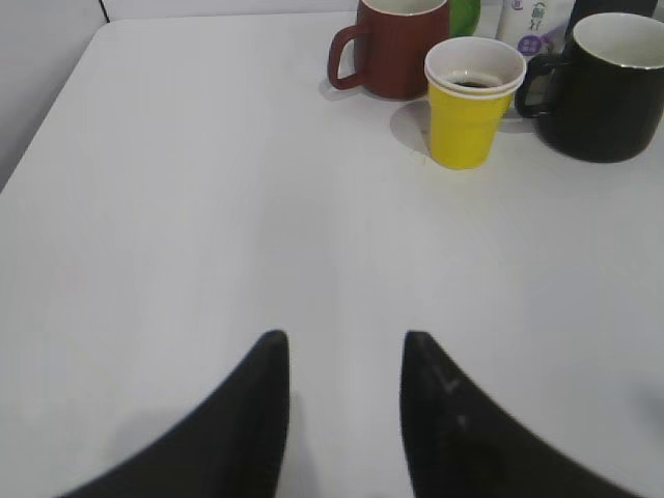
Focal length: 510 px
- range to the yellow cup at 467,116: 0.37 m
- the yellow cup at 467,116_width: 0.06 m
- the yellow cup at 467,116 size along longest axis: 0.10 m
